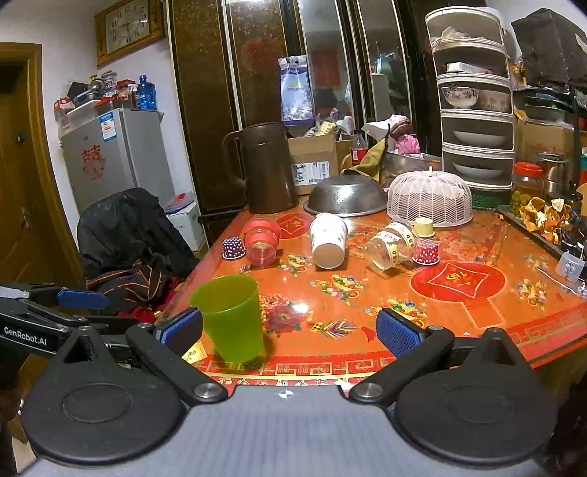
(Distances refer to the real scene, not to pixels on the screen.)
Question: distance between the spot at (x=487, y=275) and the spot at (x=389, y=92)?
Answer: 116.5 cm.

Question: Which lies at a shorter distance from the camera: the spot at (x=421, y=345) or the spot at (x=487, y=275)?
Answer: The spot at (x=421, y=345).

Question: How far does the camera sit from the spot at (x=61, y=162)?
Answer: 123.8 cm.

